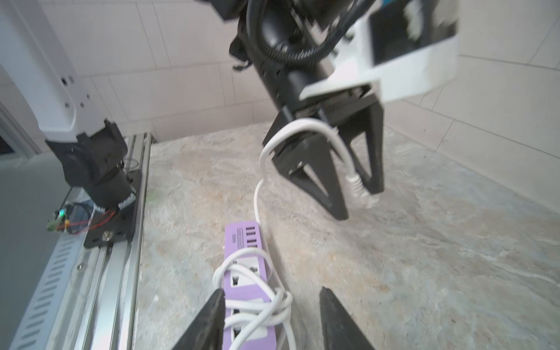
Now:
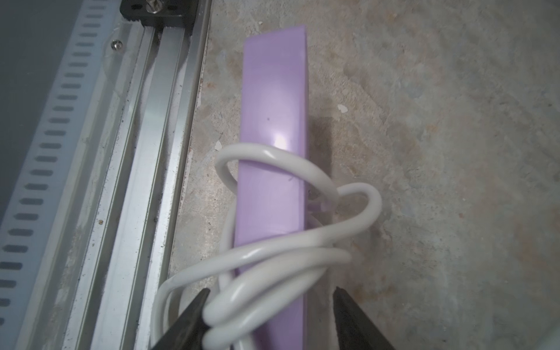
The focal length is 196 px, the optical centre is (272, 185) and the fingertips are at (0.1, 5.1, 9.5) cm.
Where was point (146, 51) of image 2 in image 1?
[101, 261]
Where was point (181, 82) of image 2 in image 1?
[127, 270]
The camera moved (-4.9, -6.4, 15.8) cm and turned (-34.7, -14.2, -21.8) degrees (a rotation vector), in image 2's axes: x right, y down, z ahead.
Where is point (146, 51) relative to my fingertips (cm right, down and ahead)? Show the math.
Same point in image 1: (101, 261)
Lens distortion: small, but non-square pixels can throw off triangulation
Depth ≈ 19.4 cm
Right of the camera ≈ -12.4 cm
Down from the camera ≈ -12.4 cm
Offset = (right, down, depth) − fingertips = (-12.4, -12.4, 19.4) − (0.1, 5.1, 9.5) = (-12.5, -17.5, 9.9) cm
Between the fingers? no
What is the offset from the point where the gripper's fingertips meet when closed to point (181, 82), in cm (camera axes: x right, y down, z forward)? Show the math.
Same point in image 1: (127, 270)
Lens distortion: small, but non-square pixels can throw off triangulation
Depth ≈ 18.5 cm
Right of the camera ≈ -8.6 cm
Down from the camera ≈ -9.1 cm
Offset = (right, down, depth) − fingertips = (-8.6, -9.1, 18.5) − (0.1, 5.1, 9.5) = (-8.7, -14.2, 9.0) cm
Between the fingers? no
